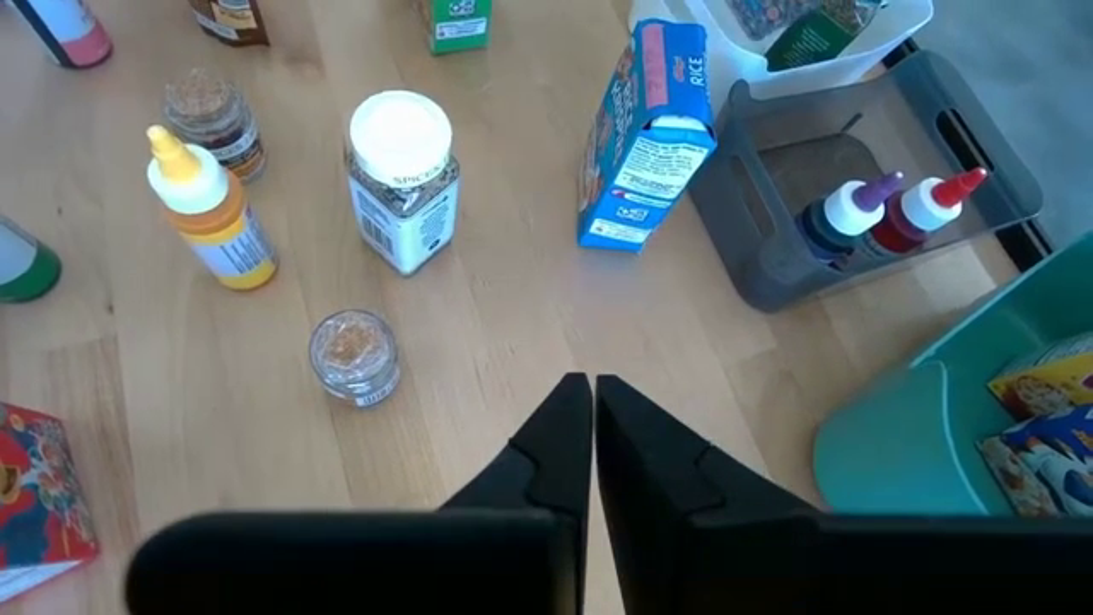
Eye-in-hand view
Suppose you tipped the photo onto its side so its top edge faced right. Which of the small jar at <354, 351> or the yellow bottle at <210, 214> would sit nearer the left edge?
Answer:
the small jar
Using column numbers that increase to the right, is the column of the yellow bottle at <210, 214> the smaller number compared with the white-capped jar at <403, 164>?
Answer:
yes
If the robot turns its camera a little to the right, does the small jar at <354, 351> move toward the middle of the view?
Answer:
no
If the yellow bottle at <210, 214> were pushed straight toward the white-capped jar at <403, 164>, which way would it move from the camera's view, right or left?
Answer:
right
